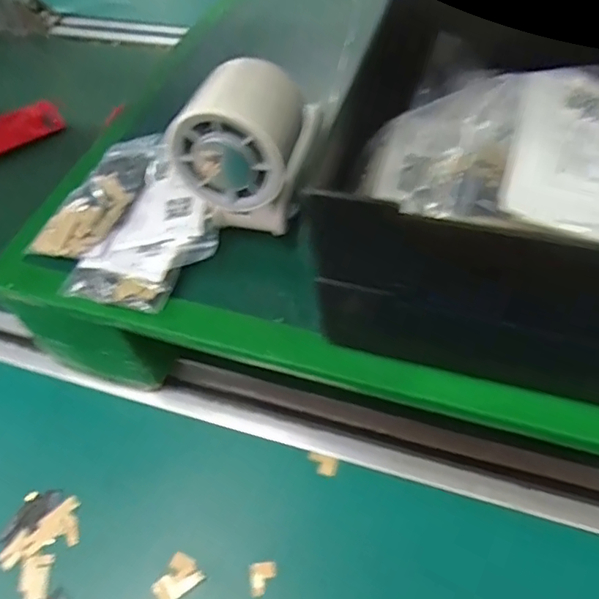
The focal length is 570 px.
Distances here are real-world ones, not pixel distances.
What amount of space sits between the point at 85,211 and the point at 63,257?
0.032 m

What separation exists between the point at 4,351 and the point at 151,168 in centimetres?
21.0

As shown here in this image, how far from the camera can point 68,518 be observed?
367mm

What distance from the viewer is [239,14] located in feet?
1.622

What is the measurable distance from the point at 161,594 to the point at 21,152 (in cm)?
47.4

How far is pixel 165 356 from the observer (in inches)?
15.62

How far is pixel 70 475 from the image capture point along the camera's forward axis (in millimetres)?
1290

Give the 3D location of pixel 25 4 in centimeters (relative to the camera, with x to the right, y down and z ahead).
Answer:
(-34.1, -36.9, 70.8)

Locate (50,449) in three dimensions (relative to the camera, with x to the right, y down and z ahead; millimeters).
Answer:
(-543, 327, 1241)

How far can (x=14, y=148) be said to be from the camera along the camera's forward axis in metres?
0.589

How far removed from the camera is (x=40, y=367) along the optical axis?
0.446m

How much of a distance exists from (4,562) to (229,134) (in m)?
0.295

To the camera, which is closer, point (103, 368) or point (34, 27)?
point (103, 368)

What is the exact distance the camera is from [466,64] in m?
0.310

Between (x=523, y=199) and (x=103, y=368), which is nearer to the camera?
(x=523, y=199)

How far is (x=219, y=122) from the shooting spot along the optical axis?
0.279m

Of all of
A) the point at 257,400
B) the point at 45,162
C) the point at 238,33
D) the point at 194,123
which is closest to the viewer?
the point at 194,123

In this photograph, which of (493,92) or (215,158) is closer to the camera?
(493,92)

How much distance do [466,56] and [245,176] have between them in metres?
0.139

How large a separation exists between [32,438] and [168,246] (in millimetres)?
1044

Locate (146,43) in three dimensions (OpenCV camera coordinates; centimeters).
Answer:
(-19.7, -32.8, 72.7)

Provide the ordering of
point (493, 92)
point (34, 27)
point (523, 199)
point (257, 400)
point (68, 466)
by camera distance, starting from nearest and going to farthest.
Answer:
1. point (523, 199)
2. point (493, 92)
3. point (257, 400)
4. point (34, 27)
5. point (68, 466)

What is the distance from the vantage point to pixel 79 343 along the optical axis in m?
0.393
